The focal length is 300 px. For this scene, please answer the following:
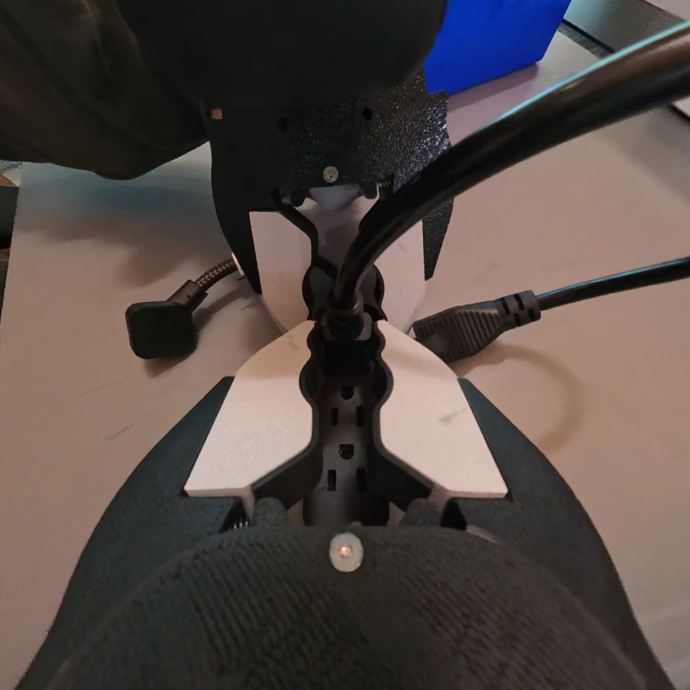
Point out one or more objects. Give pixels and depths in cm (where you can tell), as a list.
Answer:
- flat black plug [159, 328]: 18.1 cm
- pale desk [86, 411]: 19.2 cm
- thick black cord [491, 149]
- power strip [346, 446]: 14.4 cm
- dark sleeve [67, 84]: 16.4 cm
- ribbed grey connector [472, 330]: 16.0 cm

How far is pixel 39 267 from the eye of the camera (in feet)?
0.807

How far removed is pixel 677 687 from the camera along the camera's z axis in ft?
0.398

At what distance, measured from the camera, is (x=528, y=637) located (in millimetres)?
41

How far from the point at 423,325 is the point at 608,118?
0.124 metres

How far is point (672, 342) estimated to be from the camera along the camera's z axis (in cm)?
17.8

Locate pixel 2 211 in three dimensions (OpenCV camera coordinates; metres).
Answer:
(-0.331, -0.129, 0.291)

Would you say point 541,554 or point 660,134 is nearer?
point 541,554

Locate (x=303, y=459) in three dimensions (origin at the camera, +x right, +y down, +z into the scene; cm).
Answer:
(-0.9, 2.7, 7.0)

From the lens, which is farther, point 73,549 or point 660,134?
point 660,134

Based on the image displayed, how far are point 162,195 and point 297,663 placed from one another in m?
0.329

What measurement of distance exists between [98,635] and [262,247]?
0.129m

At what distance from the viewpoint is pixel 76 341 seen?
0.214 m

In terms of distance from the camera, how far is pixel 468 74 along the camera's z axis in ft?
0.911

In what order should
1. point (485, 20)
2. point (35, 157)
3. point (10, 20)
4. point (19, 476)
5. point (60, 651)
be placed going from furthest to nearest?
point (485, 20)
point (35, 157)
point (19, 476)
point (10, 20)
point (60, 651)

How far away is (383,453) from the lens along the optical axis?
0.233ft

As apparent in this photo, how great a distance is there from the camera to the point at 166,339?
7.33 inches

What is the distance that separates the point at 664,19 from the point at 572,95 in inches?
20.18
